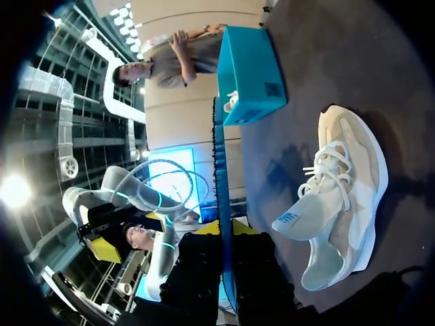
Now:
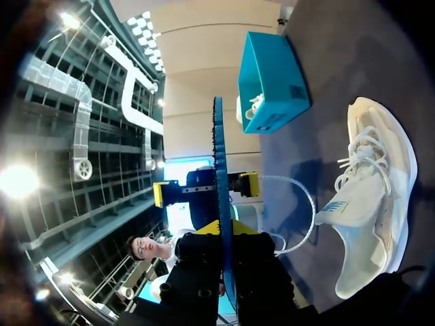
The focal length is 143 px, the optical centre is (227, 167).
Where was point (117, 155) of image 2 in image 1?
[102, 149]
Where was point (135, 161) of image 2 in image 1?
[120, 153]
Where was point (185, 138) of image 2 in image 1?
[167, 127]
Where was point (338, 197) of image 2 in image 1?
[294, 208]
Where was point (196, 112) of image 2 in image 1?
[177, 101]
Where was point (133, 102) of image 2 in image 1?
[115, 93]
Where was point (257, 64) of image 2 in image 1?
[233, 61]
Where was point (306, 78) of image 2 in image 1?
[284, 74]
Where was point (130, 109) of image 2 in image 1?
[112, 101]
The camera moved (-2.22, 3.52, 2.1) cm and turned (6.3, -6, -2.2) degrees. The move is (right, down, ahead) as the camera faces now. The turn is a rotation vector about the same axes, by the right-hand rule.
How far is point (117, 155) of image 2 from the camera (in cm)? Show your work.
In image 1: (102, 149)
Lens distortion: too large to triangulate
Depth by eye ≈ 418.8 cm
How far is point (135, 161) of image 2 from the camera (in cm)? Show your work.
In image 1: (120, 153)
Lens distortion: too large to triangulate
Depth by eye ≈ 527.3 cm
